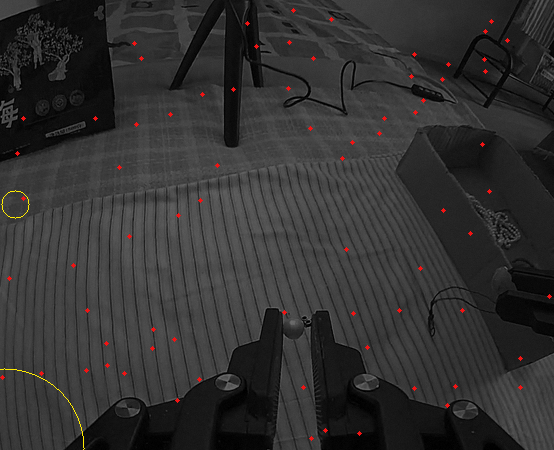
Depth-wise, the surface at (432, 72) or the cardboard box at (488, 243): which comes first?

The cardboard box at (488, 243).

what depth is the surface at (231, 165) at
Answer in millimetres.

Approx. 298 millimetres.

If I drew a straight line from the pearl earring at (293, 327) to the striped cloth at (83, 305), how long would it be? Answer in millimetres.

Approx. 160 millimetres.

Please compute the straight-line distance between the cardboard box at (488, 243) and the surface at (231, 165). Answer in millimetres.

Approx. 238 millimetres.

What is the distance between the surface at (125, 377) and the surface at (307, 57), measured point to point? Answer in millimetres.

Approx. 556 millimetres.

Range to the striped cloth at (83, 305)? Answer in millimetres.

Approx. 190 millimetres.

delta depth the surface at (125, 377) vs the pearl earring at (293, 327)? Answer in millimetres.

Approx. 55 millimetres.

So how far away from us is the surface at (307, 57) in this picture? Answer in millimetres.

Approx. 530 millimetres.

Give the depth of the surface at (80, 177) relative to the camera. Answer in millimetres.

Approx. 257 millimetres.

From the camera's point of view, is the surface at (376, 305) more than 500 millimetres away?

No.

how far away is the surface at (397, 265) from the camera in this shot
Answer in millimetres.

Approx. 261 millimetres.

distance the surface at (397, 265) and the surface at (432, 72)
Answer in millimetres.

Approx. 1781 millimetres.

